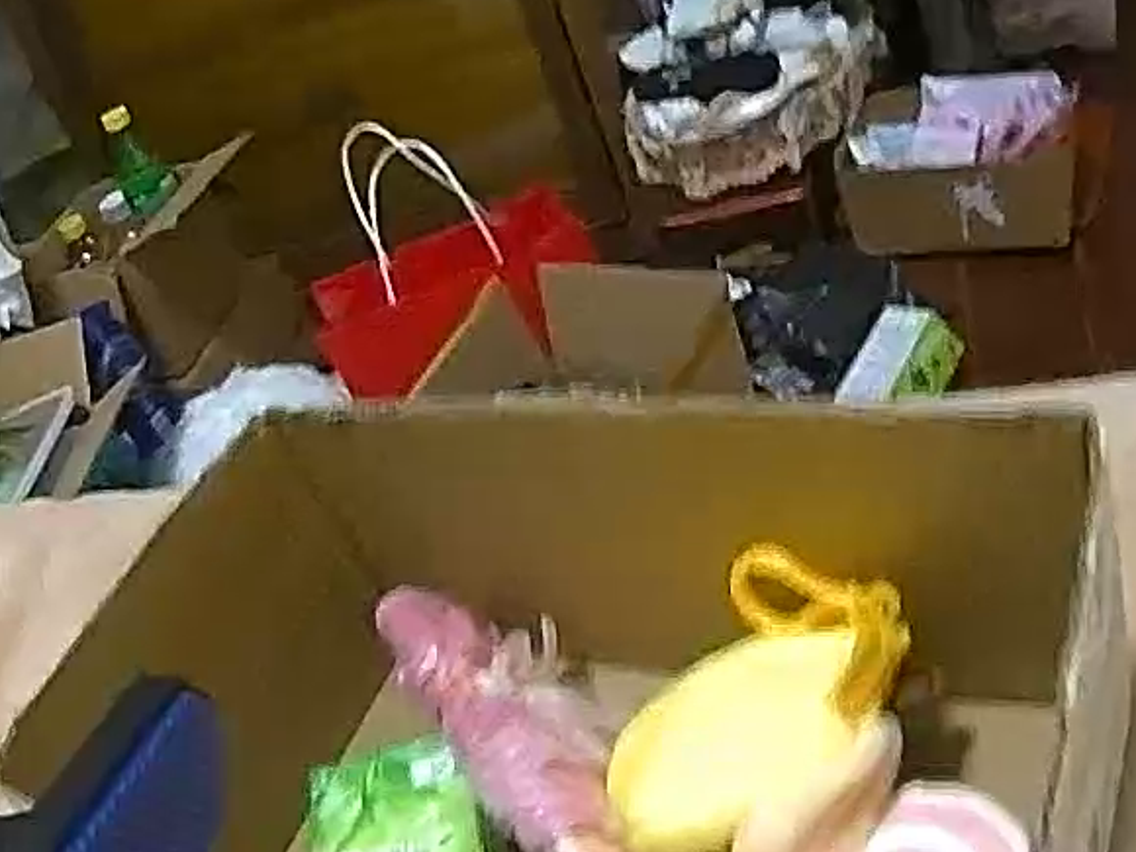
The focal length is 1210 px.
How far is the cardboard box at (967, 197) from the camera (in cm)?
123.1
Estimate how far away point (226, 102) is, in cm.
148.0
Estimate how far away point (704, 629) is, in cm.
33.3
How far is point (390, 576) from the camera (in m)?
0.369
